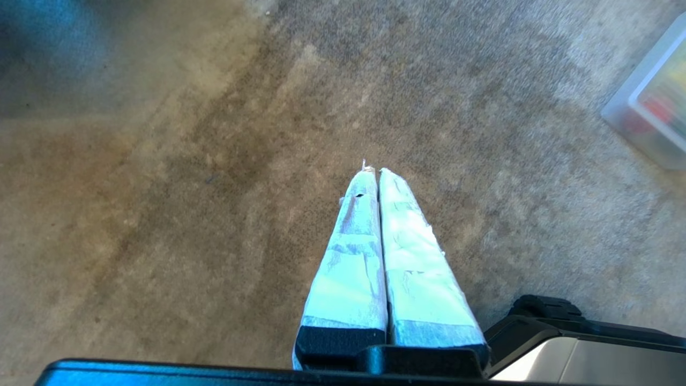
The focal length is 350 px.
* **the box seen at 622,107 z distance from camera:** 56.5 centimetres
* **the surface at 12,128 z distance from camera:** 56.8 centimetres
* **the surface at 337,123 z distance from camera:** 58.9 centimetres
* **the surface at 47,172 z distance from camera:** 56.6 centimetres
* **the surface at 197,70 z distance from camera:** 58.3 centimetres
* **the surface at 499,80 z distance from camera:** 60.3 centimetres
